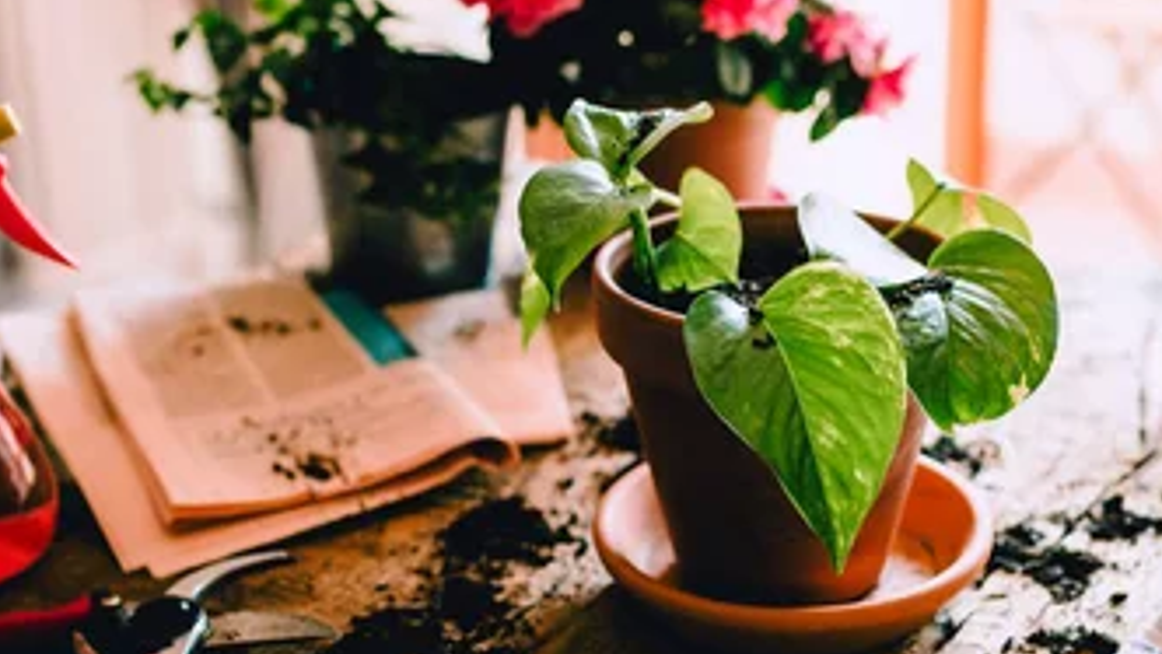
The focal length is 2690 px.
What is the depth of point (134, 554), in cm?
124.1
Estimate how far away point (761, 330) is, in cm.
107.0
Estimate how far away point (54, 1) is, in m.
1.98
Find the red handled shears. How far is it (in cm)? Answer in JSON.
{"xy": [103, 648], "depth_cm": 115.4}
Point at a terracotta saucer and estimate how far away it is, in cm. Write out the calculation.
Pixel: (803, 627)
Edges: (610, 575), (988, 561)
Apparent size = sqrt((988 - 610)^2 + (575 - 561)^2) = 378 px
Actual size: about 17.0 cm
Depth = focal length * actual size / apparent size = 2690 * 17.0 / 378 = 121.0 cm
